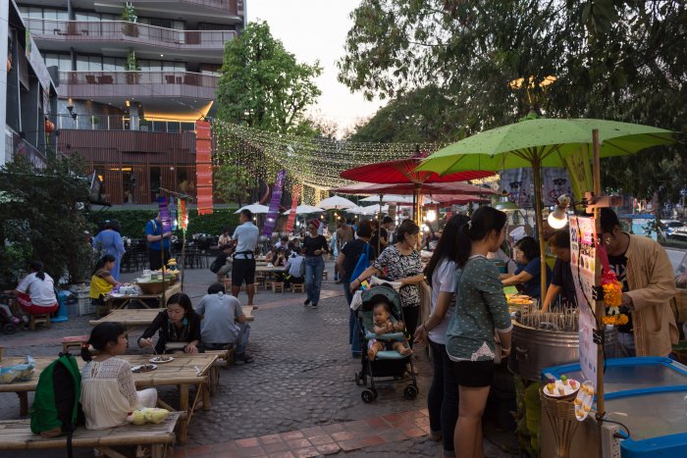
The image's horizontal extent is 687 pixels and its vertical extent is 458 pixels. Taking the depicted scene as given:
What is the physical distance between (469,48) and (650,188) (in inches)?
154

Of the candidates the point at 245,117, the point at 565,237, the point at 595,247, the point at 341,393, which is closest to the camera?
the point at 595,247

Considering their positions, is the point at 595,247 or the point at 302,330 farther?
the point at 302,330

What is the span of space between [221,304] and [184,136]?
92.5 feet

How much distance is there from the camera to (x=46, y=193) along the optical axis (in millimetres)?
11797

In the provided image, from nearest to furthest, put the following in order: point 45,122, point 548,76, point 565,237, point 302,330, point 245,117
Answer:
1. point 565,237
2. point 548,76
3. point 302,330
4. point 45,122
5. point 245,117

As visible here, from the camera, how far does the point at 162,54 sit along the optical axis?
1357 inches

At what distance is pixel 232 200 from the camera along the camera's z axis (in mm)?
31812

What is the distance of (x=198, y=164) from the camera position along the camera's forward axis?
37.7 feet

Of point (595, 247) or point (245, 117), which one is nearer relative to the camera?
point (595, 247)

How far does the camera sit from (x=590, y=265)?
275 centimetres

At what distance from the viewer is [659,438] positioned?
2.38 meters

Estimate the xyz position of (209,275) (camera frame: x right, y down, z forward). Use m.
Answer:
(-4.75, 1.64, 18.88)

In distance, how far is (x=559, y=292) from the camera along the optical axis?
471cm

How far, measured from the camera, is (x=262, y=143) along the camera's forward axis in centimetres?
1598

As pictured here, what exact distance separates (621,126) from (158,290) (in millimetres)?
8487

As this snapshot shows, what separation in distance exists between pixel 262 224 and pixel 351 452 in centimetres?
2630

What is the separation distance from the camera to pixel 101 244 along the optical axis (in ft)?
40.7

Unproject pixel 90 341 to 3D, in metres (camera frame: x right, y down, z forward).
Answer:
(-1.99, 0.89, 4.18)

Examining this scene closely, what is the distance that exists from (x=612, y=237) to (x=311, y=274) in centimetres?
844

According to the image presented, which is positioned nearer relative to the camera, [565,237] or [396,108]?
[565,237]

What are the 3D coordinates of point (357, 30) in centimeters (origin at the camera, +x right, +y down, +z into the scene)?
(42, -592, 1588)

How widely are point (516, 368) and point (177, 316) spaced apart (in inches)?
154
